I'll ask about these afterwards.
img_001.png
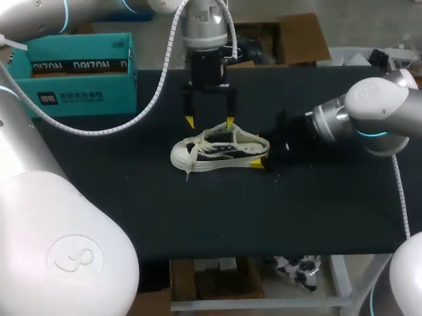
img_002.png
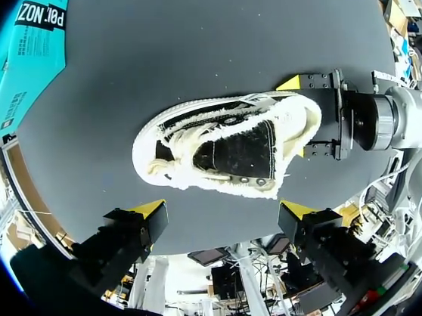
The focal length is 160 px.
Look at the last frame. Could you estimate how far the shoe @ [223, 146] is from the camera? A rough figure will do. ~15 cm.
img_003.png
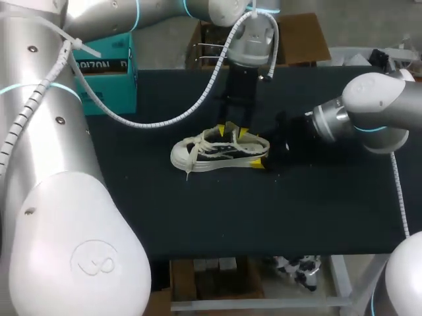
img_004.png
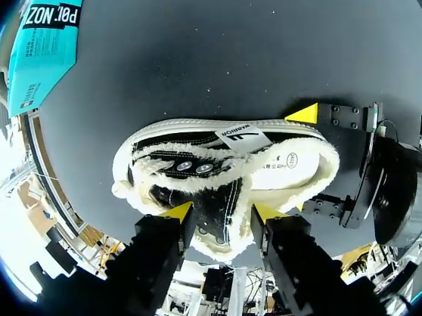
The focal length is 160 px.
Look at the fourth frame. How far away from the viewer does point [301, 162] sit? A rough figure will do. ~14 cm.
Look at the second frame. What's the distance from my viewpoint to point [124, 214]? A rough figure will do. ~7 cm.
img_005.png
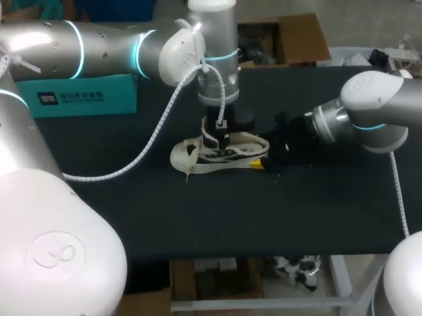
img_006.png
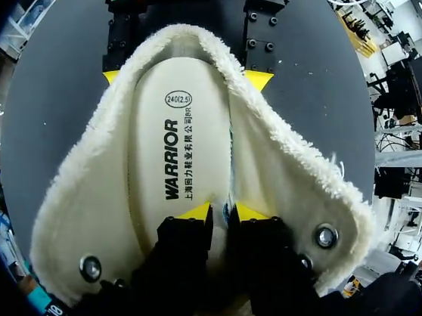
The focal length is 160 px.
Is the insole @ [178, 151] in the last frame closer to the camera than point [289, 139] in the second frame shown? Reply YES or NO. YES.
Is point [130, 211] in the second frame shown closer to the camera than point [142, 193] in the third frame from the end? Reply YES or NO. YES.
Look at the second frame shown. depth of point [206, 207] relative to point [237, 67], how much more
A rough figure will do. ~10 cm.
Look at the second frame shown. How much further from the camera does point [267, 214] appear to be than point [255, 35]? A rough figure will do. ~14 cm.
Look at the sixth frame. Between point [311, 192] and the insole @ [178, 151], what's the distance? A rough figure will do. ~8 cm.
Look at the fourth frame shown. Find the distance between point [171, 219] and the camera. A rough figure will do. ~9 cm.
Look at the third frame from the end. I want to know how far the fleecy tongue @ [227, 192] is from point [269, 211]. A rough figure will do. ~3 cm.
